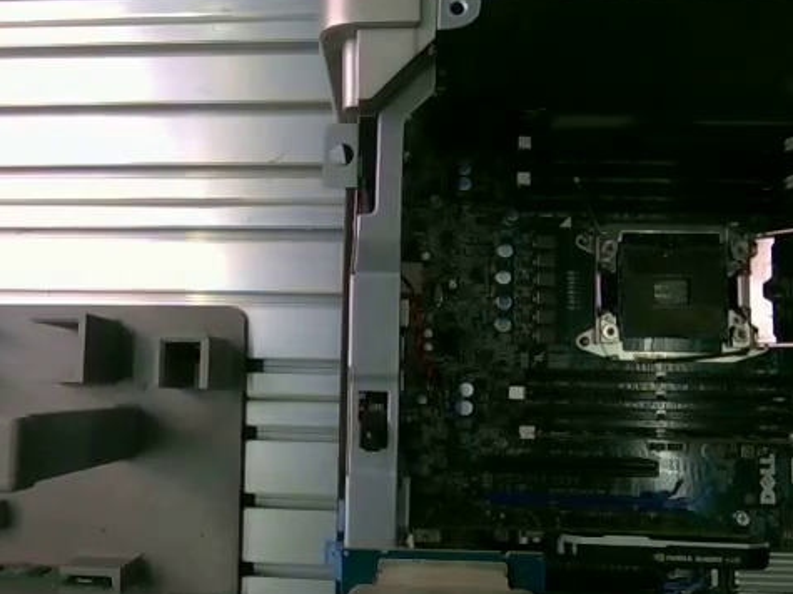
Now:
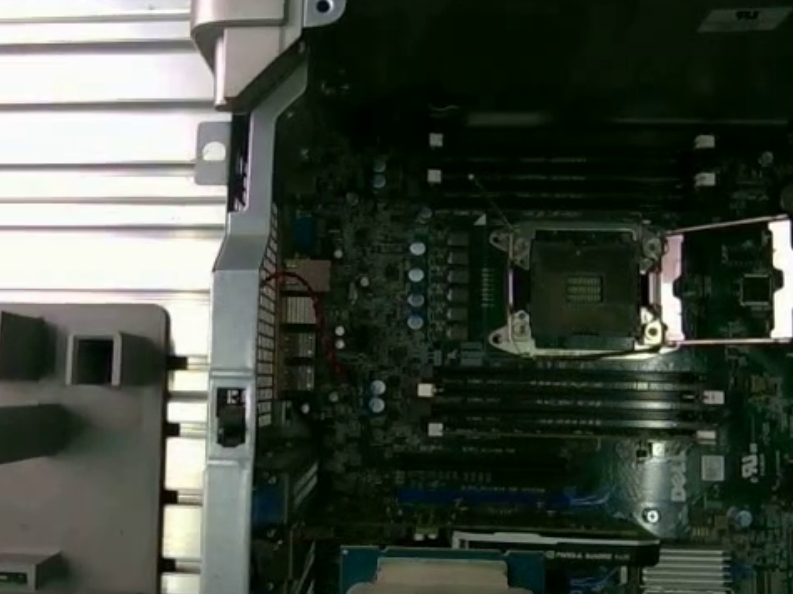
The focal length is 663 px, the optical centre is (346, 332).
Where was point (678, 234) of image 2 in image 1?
[769, 237]
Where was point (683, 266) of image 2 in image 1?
[773, 268]
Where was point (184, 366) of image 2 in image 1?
[261, 368]
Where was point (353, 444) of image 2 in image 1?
[439, 447]
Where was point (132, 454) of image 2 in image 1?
[212, 458]
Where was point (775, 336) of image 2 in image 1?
out of view
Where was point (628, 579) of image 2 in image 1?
[719, 582]
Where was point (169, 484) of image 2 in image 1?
[248, 488]
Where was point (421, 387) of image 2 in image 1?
[512, 390]
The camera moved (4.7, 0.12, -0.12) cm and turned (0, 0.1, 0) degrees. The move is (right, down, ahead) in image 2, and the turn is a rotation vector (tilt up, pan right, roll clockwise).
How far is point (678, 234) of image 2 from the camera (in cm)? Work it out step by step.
Match in image 1: (769, 237)
Lens distortion: small
Without the rotation = (769, 237) rotated by (0, -0.1, 0) degrees = (767, 237)
Disparity in x = 767 − 678 = 89 px
Pixels from centre = 767 − 346 = 421 px
Depth = (focal length × move right − pixels from centre × move ahead) / disparity = (663 × 4.7 − 421 × (-0.12)) / 89 = (3116.1 − (-50.52)) / 89 = 3166.62 / 89 = 35.6 cm
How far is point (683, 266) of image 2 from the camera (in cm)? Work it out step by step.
Match in image 1: (773, 268)
Lens distortion: small
Without the rotation = (773, 268) rotated by (0, -0.1, 0) degrees = (771, 268)
Disparity in x = 771 − 683 = 88 px
Pixels from centre = 771 − 346 = 425 px
Depth = (focal length × move right − pixels from centre × move ahead) / disparity = (663 × 4.7 − 425 × (-0.12)) / 88 = (3116.1 − (-51)) / 88 = 3167.1 / 88 = 36.0 cm
